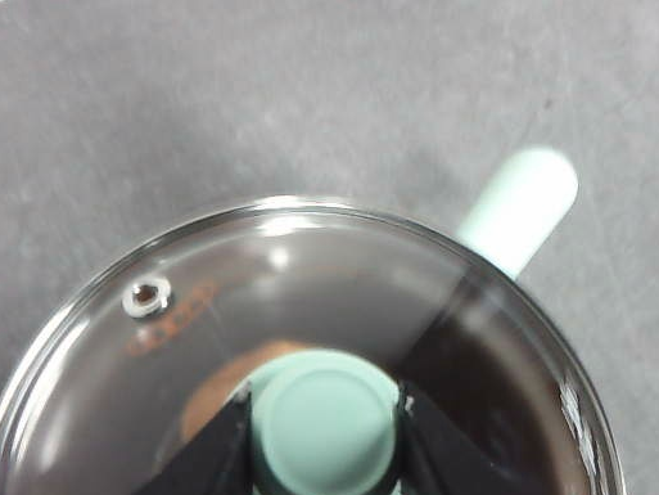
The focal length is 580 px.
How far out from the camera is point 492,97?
407 mm

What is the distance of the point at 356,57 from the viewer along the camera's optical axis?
1.365 feet

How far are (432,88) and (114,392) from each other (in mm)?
313

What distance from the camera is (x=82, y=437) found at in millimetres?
161

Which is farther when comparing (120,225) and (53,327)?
(120,225)

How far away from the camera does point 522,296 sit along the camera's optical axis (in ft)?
0.594

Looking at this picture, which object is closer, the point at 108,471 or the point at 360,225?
the point at 108,471

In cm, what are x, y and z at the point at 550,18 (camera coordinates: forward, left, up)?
(44.6, -16.5, 17.1)

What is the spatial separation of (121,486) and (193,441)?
8.4 centimetres

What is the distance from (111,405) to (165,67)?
291mm

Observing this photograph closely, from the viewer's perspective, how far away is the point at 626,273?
34.8 centimetres

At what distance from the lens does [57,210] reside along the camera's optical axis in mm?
343

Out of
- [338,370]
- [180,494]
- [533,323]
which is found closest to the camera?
[180,494]

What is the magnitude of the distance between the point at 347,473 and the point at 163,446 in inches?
3.36

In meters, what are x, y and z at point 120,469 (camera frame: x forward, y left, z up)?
(0.165, 0.060, -0.063)

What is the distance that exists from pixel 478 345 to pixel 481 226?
5.7cm

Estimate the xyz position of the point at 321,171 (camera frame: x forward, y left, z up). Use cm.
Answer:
(36.9, 0.5, 4.8)

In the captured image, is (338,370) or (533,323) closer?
(338,370)

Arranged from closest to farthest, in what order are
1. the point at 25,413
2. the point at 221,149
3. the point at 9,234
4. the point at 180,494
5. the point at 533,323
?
the point at 180,494
the point at 25,413
the point at 533,323
the point at 9,234
the point at 221,149

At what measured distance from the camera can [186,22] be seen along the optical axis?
0.421 meters

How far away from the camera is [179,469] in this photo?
8.7 cm

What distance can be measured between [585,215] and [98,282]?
0.300 meters

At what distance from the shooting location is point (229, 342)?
181mm
